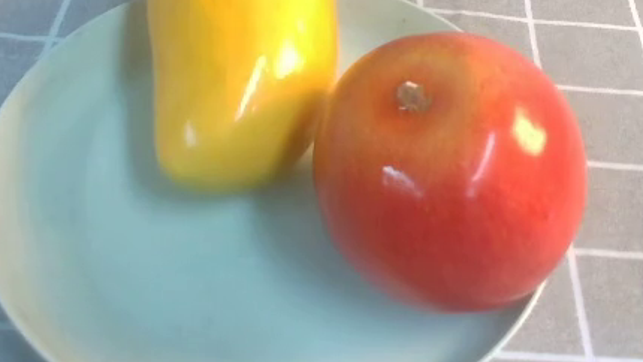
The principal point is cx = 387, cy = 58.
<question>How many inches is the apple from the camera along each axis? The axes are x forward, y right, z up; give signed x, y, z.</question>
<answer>[9.4, 0.6, -1.1]</answer>
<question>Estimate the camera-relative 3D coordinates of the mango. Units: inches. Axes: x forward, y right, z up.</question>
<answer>[11.3, -1.8, 0.2]</answer>
